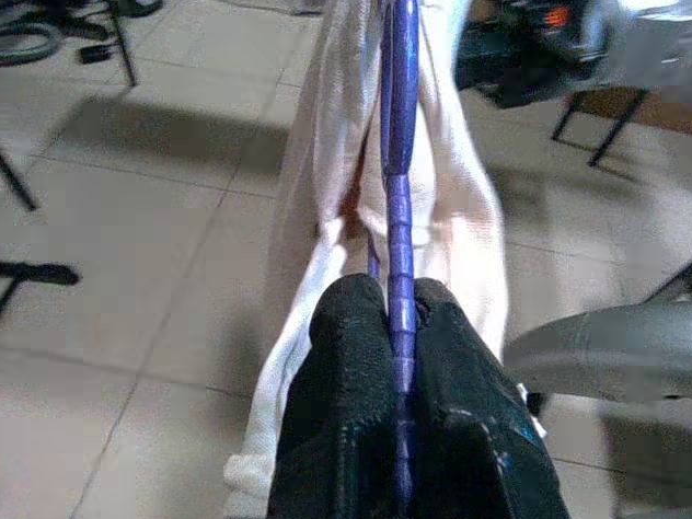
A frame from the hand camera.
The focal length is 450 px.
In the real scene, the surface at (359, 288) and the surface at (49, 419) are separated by 0.985 meters, point to point.
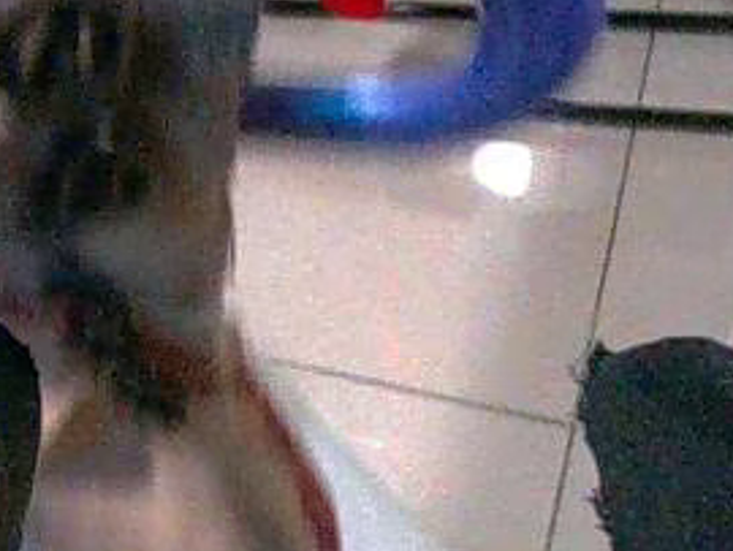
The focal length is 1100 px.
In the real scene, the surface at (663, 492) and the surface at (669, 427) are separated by 0.005 meters, point to point.
